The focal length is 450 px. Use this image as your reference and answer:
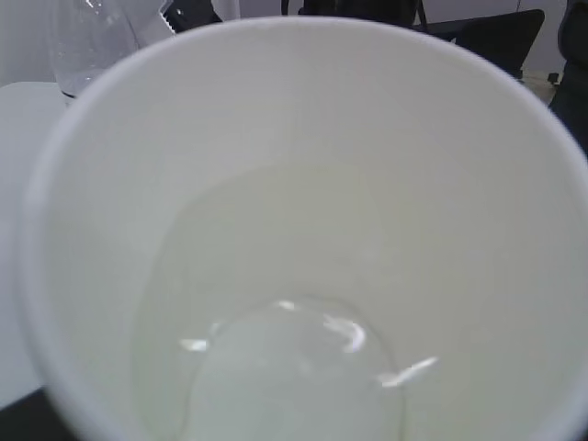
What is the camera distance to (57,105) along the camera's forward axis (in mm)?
621

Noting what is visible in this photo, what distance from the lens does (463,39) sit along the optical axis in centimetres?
103.6

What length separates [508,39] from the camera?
1.05 m
